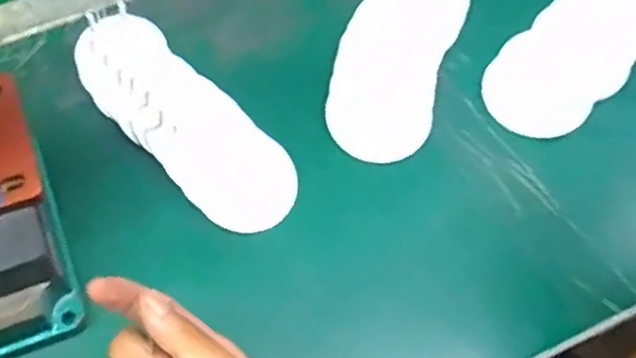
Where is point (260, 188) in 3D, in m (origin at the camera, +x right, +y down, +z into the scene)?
(-0.037, 0.006, 0.418)

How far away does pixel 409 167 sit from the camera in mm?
446

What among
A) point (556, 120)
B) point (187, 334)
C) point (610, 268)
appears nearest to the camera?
point (187, 334)

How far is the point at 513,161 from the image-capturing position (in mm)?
450

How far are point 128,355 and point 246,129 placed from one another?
170mm

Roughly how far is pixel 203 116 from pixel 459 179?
162 millimetres

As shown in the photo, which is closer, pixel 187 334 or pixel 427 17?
pixel 187 334

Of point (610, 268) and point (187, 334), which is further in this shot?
point (610, 268)

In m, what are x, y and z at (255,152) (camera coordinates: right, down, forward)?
(-0.040, -0.017, 0.425)

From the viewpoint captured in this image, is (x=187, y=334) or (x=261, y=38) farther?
(x=261, y=38)

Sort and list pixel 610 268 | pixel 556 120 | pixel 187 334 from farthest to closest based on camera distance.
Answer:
pixel 556 120 → pixel 610 268 → pixel 187 334

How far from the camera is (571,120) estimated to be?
0.47m

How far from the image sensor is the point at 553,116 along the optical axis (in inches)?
18.45

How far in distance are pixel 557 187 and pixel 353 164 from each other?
0.12 m

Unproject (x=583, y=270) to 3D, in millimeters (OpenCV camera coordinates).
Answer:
(143, 50, 419)

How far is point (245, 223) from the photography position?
41.3 cm

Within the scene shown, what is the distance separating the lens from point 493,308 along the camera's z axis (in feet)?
1.39

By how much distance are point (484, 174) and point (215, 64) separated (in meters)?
0.19

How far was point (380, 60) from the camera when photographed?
473 millimetres

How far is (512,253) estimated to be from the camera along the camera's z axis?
43.1 centimetres

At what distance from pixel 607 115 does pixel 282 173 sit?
21.0 centimetres

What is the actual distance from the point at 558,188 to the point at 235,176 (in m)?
0.19

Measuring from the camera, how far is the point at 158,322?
0.30 metres
